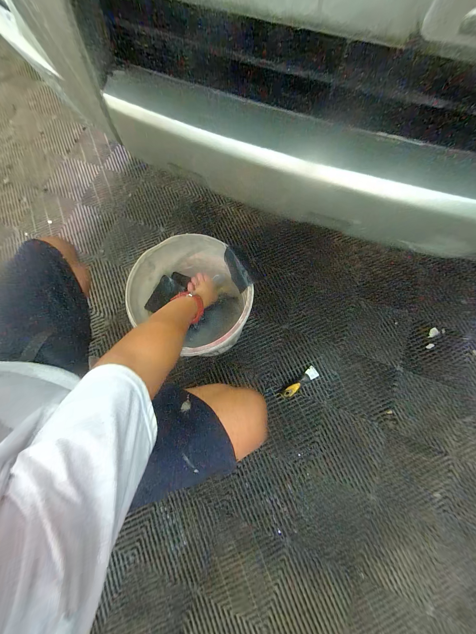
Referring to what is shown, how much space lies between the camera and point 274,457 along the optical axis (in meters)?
0.696

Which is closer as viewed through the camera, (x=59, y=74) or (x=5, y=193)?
(x=59, y=74)

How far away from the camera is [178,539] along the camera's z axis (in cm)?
64.0

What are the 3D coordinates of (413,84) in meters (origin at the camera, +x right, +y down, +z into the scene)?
(0.174, -0.230, 0.221)

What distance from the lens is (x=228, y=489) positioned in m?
0.671

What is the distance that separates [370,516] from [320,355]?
1.557 feet

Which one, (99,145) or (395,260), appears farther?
(99,145)

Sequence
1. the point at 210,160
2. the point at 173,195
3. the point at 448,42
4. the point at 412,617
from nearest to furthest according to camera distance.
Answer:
the point at 448,42 < the point at 210,160 < the point at 412,617 < the point at 173,195

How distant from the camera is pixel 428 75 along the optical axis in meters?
0.211

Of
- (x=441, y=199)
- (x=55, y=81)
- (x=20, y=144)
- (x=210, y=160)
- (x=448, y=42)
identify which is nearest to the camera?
(x=448, y=42)

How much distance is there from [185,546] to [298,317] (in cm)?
76.8

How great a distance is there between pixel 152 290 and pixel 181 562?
74.3cm

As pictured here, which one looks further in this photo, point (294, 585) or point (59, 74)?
point (294, 585)

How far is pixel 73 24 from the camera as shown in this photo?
0.831 feet

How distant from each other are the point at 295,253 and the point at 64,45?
731 mm

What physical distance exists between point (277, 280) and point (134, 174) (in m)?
0.779

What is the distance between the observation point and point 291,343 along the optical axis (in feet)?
2.595

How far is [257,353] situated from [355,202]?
22.18 inches

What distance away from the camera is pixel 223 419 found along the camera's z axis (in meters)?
0.428

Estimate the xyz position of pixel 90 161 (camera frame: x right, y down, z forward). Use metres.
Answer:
(-0.656, -0.693, 0.994)

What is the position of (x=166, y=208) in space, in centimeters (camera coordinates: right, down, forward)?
(-30.2, -46.1, 94.7)

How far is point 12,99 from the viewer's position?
1.061 meters

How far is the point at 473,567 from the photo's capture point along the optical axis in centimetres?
60.8
